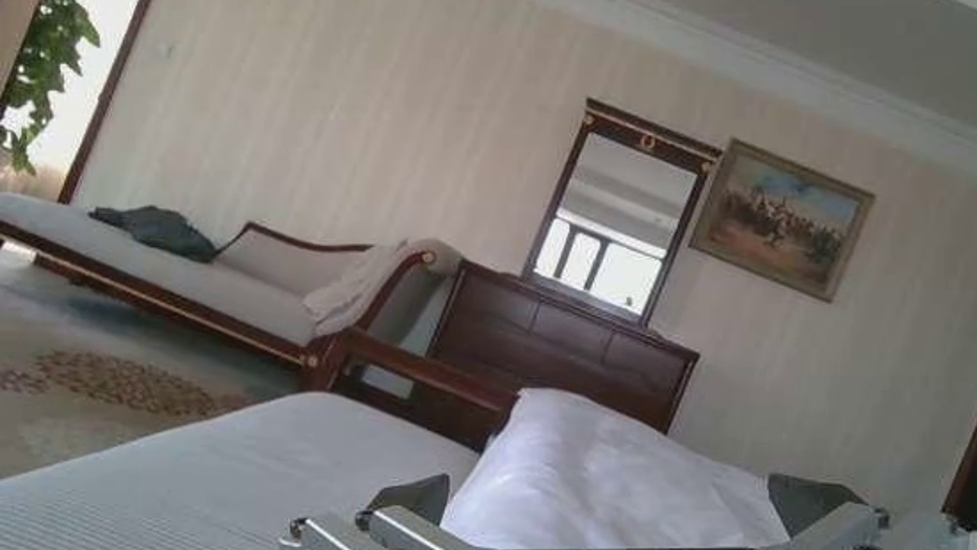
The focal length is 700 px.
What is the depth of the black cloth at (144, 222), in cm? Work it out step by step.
True size: about 53.7 cm
Opposite edges: (100, 208), (213, 246)
Size in pixels = sqrt((213 - 100)^2 + (246 - 208)^2) = 119 px
Depth = focal length * true size / size in pixels = 700 * 53.7 / 119 = 315.9 cm
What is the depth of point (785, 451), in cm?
364.8
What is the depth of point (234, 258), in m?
3.486
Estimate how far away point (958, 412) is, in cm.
364.1
